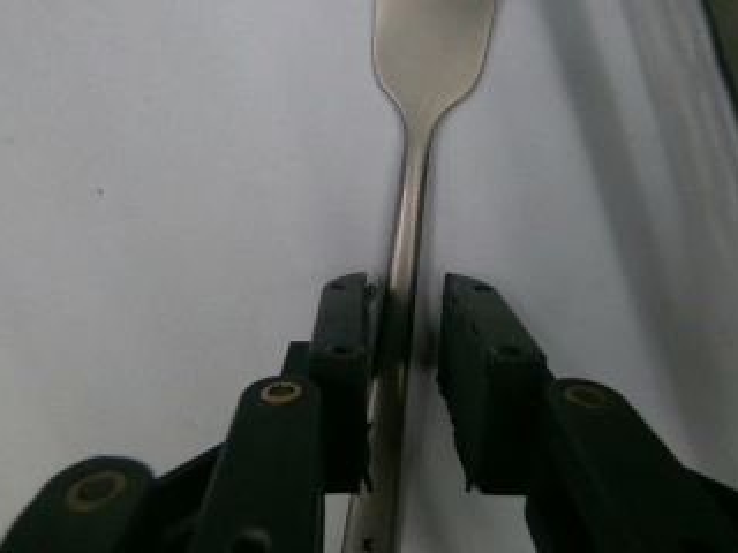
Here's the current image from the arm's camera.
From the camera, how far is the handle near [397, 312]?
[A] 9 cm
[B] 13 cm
A
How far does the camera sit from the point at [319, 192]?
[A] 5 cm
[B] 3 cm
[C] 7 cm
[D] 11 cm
D
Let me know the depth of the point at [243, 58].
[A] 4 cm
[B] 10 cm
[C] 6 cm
B
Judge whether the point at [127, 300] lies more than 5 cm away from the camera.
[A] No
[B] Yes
B
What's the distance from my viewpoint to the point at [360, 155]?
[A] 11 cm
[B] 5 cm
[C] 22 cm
A
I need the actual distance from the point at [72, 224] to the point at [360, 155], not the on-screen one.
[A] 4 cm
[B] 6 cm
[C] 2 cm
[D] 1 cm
B
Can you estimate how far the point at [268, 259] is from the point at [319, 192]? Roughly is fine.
2 cm.
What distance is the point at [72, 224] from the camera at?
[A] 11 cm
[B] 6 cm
A
